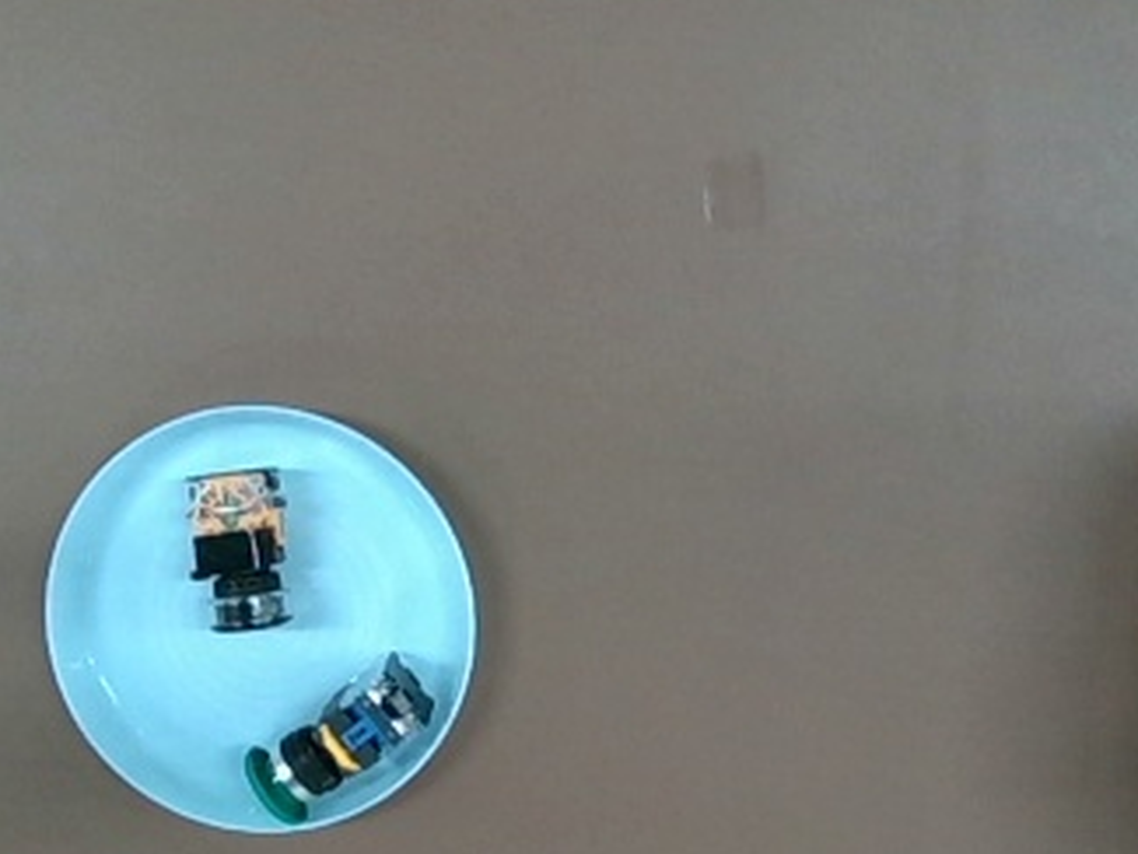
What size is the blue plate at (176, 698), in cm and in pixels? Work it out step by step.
Physical span ≈ 18.4 cm
Edges: (47, 619), (474, 619)
Span in the image = 474 - 47 = 427 px
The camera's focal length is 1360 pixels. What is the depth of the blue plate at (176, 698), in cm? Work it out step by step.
Distance = focal length * physical span / span in the image = 1360 * 18.4 / 427 = 58.6 cm
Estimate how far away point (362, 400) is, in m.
0.580
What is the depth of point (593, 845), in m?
0.599
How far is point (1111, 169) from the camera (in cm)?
54.8
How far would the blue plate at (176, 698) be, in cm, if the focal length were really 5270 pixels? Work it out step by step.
Distance = focal length * physical span / span in the image = 5270 * 18.4 / 427 = 227.1 cm
